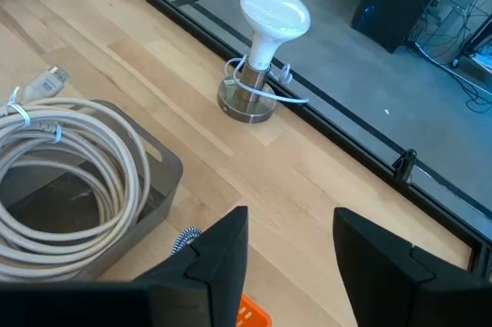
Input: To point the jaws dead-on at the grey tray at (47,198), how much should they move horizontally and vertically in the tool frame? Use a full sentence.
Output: It's 0.252 m to the left and 0.095 m down in the gripper's frame.
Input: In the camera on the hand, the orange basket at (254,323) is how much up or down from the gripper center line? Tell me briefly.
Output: 0.174 m down relative to the gripper axis.
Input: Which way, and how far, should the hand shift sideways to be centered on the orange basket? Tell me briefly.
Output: Roughly 0.020 m to the left.
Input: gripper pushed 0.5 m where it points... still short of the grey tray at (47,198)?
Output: No
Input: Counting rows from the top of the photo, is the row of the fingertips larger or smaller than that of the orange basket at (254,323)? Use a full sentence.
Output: The row number is smaller for the fingertips.
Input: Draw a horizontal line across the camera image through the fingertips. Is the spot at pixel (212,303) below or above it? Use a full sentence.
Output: The spot at pixel (212,303) appears below the fingertips in the camera image.
